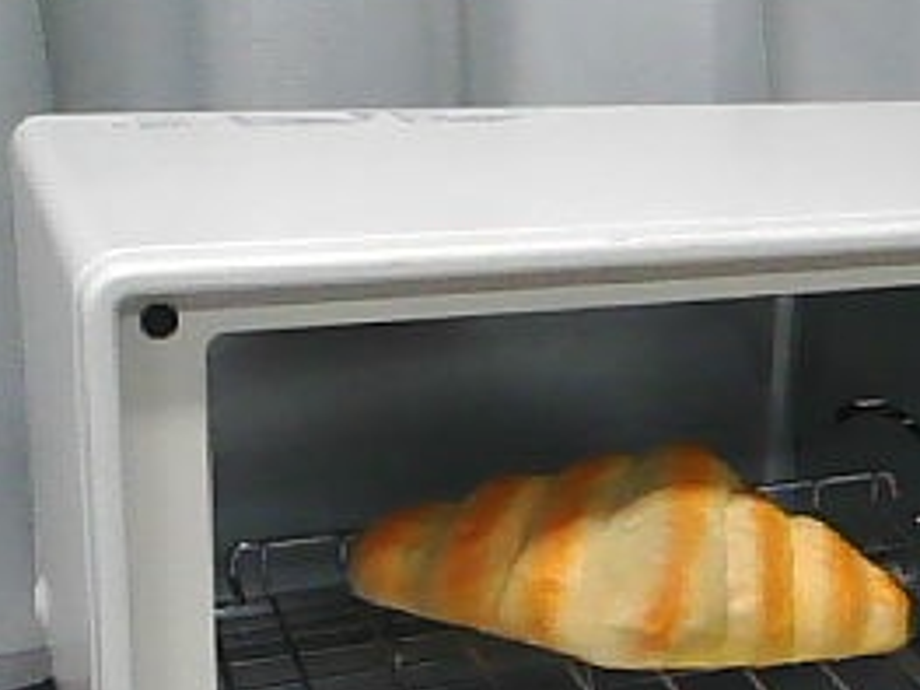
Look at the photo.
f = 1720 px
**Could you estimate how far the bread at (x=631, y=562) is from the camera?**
Its depth is about 0.449 meters.

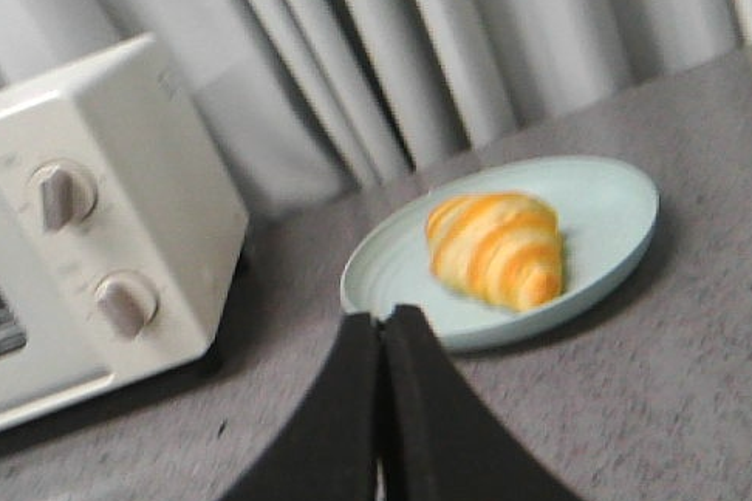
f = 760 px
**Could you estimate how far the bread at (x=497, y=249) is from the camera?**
Its depth is about 0.428 meters.

